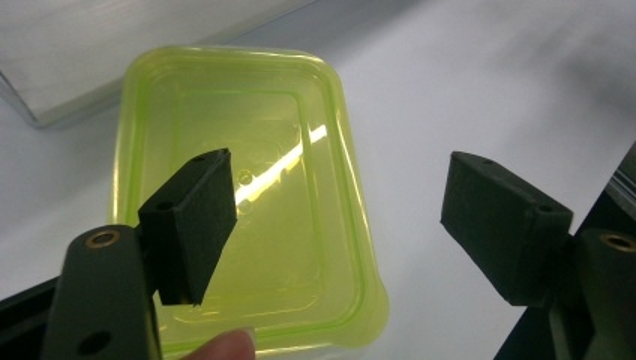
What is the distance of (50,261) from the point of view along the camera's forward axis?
0.162 metres

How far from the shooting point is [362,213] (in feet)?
0.510

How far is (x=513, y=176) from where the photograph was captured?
8.6cm

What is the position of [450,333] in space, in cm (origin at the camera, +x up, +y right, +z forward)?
(-8.9, 7.7, 18.8)

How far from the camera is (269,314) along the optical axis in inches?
6.73

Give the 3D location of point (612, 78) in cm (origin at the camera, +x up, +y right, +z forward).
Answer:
(10.0, 29.1, 32.0)

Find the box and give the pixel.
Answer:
(300, 225)

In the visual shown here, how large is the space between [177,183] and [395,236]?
6.02 inches

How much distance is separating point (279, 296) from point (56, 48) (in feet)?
0.653

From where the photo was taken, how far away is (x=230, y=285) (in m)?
0.173

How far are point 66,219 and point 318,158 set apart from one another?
13.8 cm

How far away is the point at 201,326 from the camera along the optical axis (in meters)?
0.163

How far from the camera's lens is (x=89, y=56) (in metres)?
0.198

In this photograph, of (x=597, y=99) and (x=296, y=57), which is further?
(x=597, y=99)

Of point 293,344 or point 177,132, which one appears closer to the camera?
point 293,344

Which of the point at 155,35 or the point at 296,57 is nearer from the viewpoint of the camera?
the point at 296,57

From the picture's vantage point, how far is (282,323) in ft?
0.558
